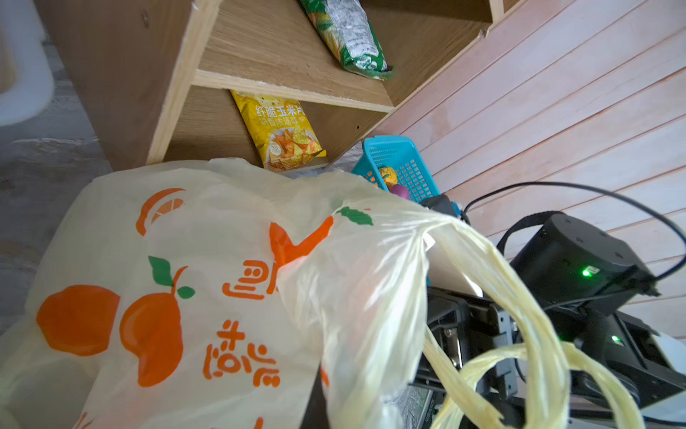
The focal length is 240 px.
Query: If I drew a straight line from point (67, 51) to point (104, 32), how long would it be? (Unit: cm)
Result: That's roughly 11 cm.
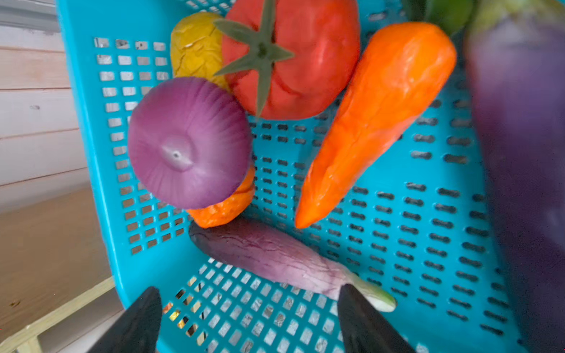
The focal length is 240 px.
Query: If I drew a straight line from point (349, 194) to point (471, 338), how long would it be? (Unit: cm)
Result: That's roughly 10 cm.
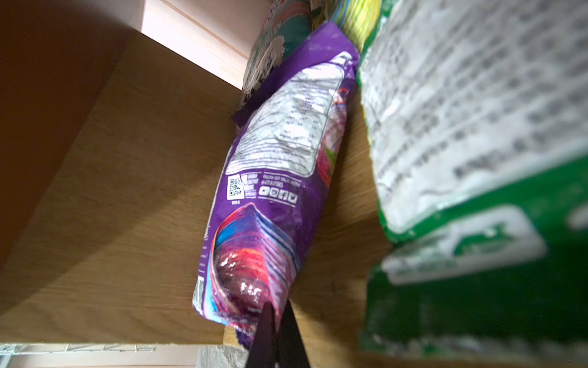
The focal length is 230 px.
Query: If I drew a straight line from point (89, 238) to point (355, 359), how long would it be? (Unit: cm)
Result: That's roughly 17 cm.
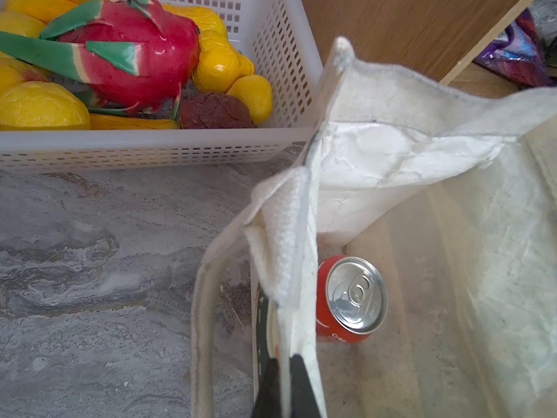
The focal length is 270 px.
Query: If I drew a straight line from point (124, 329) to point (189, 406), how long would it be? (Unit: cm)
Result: That's roughly 9 cm.
